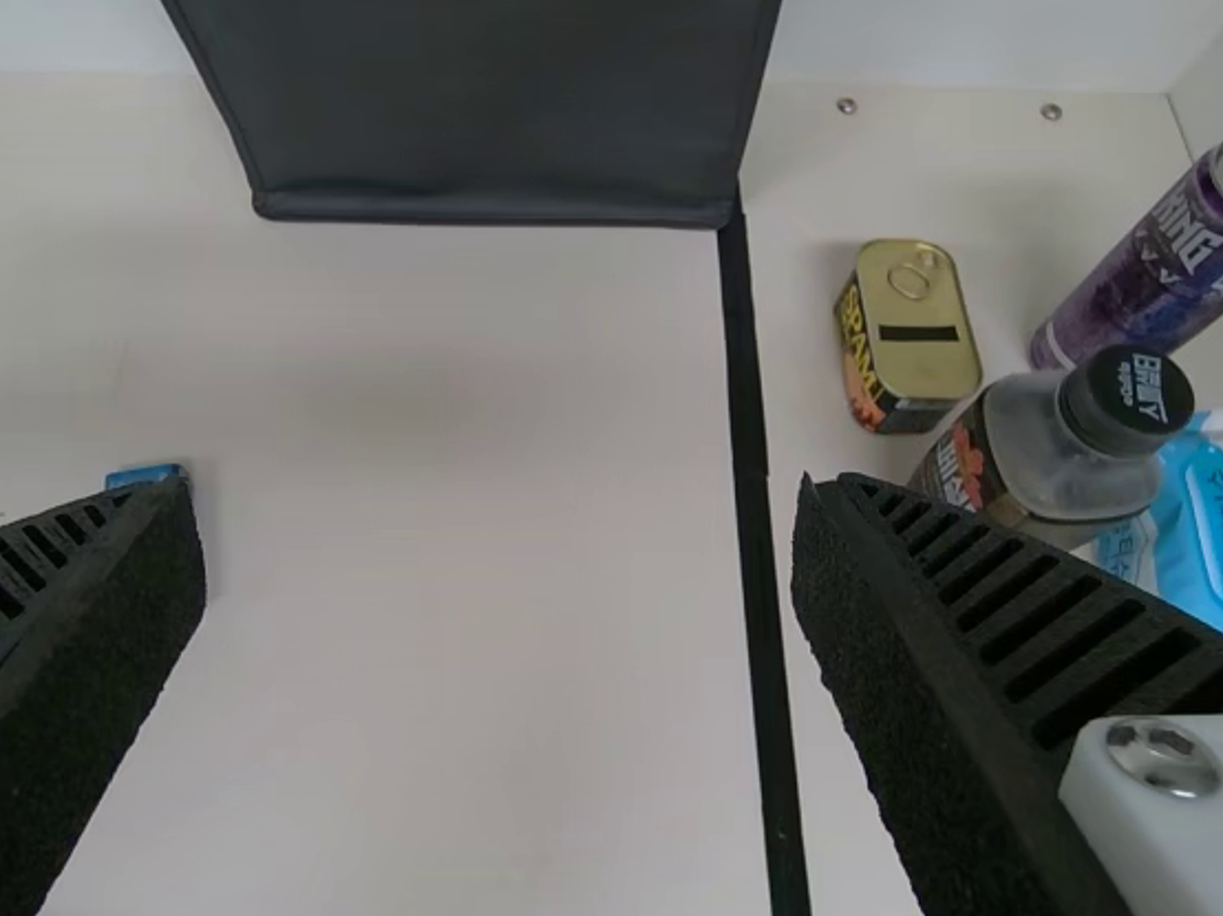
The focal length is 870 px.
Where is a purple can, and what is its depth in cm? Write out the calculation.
Pixel: (1164, 261)
Edge pixels: (1131, 232), (1220, 317)
Size in the image = √((1220 - 1131)² + (317 - 232)²) = 123 px
True size ≈ 5.7 cm
Distance = focal length × true size / size in the image = 870 × 5.7 / 123 = 40.3 cm
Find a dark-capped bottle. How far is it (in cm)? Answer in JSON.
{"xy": [1067, 458], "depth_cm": 34.1}
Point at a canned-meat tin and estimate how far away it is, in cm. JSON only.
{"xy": [910, 336], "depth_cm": 46.5}
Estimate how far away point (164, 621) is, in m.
0.103
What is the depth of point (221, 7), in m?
0.408
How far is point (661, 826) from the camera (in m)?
0.400
